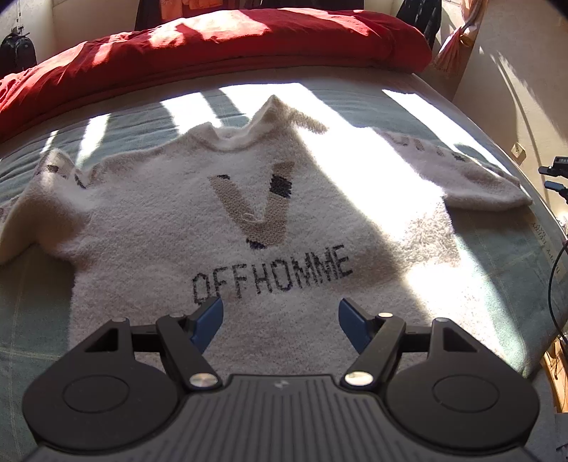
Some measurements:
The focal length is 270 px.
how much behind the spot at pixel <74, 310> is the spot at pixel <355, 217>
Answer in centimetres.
10.0
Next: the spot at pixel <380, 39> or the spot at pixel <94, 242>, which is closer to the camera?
spot at pixel <94, 242>
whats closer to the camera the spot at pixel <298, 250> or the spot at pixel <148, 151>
spot at pixel <298, 250>
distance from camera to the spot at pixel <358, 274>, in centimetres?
25.6
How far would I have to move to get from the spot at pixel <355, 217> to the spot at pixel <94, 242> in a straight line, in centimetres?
30.3
